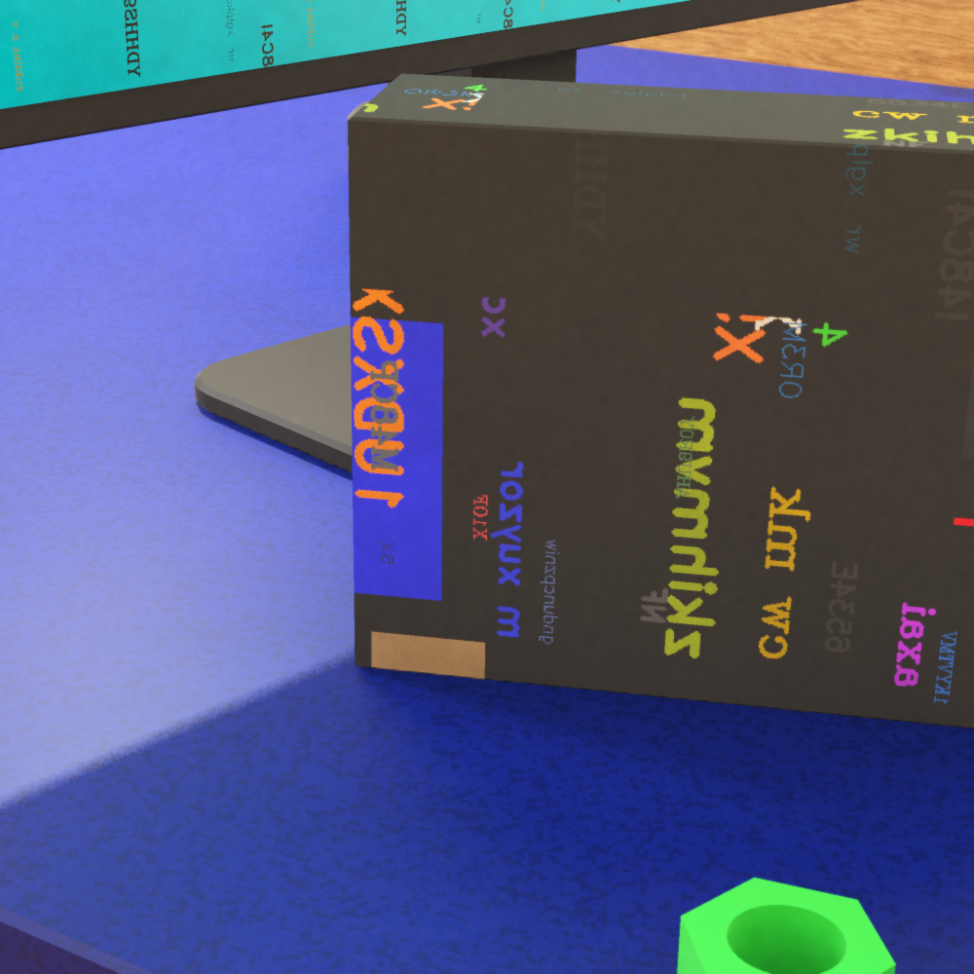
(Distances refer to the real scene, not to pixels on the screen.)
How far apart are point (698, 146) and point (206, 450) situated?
0.28 metres

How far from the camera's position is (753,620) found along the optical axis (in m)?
0.51

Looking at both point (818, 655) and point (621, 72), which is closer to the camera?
point (818, 655)

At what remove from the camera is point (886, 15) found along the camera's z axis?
4229mm

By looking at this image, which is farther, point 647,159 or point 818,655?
point 818,655

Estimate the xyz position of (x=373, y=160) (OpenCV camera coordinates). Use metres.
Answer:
(-0.028, -0.082, 0.483)

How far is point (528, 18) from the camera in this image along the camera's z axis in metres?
0.69

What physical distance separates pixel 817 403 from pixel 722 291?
38 mm

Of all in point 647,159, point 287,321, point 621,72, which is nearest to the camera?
point 647,159

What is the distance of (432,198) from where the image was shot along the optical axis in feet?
1.59

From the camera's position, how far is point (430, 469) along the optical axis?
0.51m

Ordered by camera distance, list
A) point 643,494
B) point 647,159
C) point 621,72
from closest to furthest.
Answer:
point 647,159, point 643,494, point 621,72

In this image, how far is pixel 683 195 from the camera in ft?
1.55

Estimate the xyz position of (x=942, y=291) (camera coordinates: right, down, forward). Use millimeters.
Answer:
(111, -48, 470)

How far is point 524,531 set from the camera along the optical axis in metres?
0.52

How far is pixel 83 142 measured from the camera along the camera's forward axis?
112.3 centimetres

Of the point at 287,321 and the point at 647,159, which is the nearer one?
the point at 647,159

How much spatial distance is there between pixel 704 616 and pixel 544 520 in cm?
5.0

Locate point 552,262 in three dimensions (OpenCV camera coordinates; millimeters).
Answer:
(17, -56, 485)

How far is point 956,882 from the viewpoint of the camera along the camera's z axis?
1.473ft

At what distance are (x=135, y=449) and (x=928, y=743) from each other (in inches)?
12.29

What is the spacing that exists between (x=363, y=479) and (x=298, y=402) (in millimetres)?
193

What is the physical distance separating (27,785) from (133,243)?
491mm
